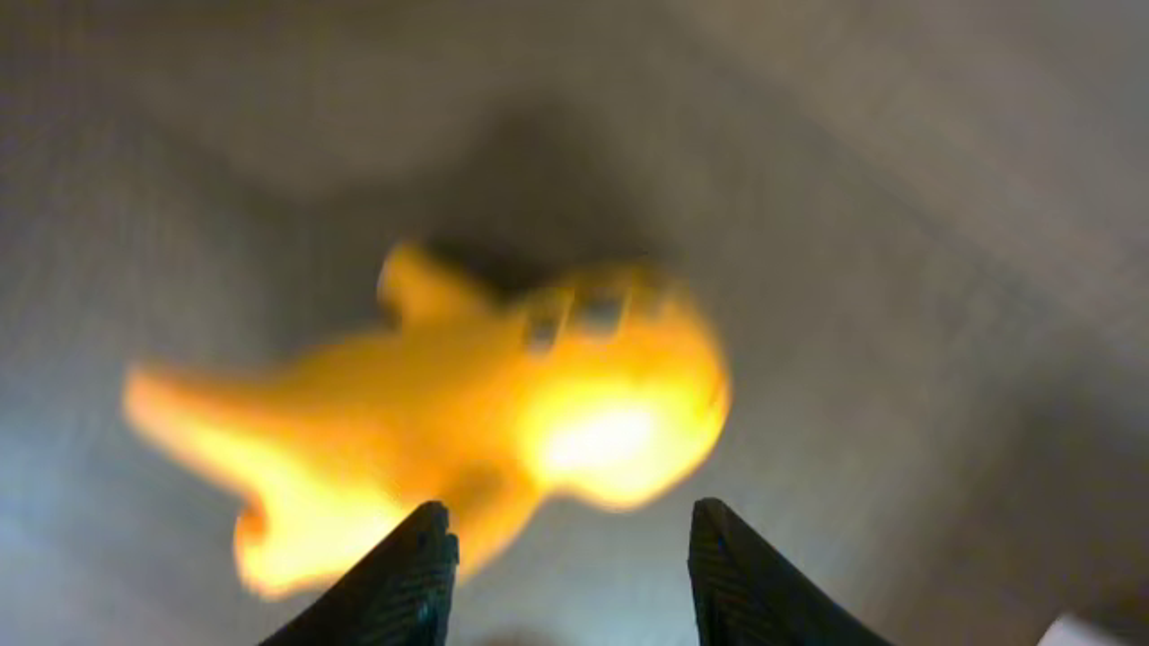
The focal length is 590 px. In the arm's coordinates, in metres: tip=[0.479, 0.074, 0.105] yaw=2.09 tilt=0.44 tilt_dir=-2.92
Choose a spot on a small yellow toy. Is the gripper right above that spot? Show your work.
Small yellow toy: at (505, 404)
Spot straight below the gripper: (539, 439)
Error right in the picture ≈ -0.009 m
Error up in the picture ≈ 0.010 m
Picture right, in the arm's axes = (cos(yaw), sin(yaw)) = (cos(2.09), sin(2.09)) = (-0.496, 0.868)
Picture up, in the arm's axes = (-sin(yaw), cos(yaw)) = (-0.868, -0.496)
Move = error right × picture right + error up × picture up = -0.009 × (-0.496, 0.868) + 0.010 × (-0.868, -0.496) = (-0.004, -0.013) m
Goal = tip + move = (0.479, 0.074) + (-0.004, -0.013) = (0.475, 0.061) m
Length of the move = √((-0.004)² + (-0.013)²) = 0.014 m
Lined up (within 0.02 m)? 0.014 < 0.02, so yes
